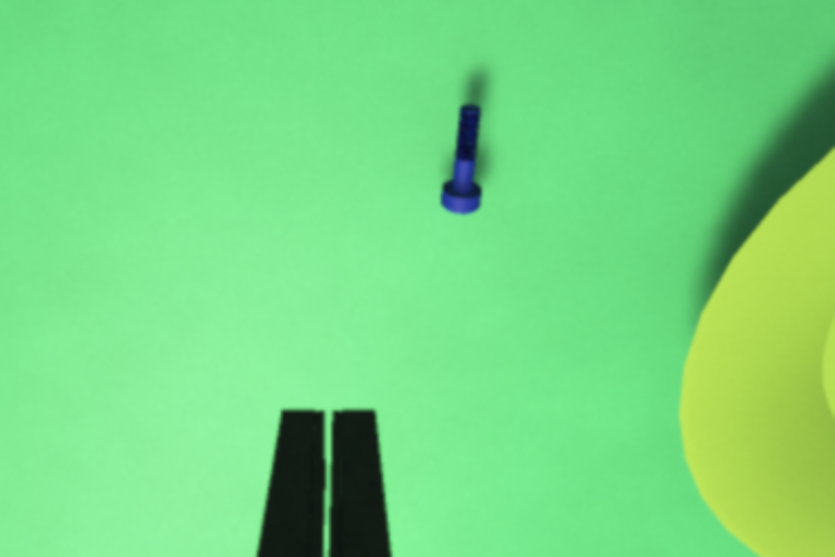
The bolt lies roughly 7.5 cm from the fingertips.
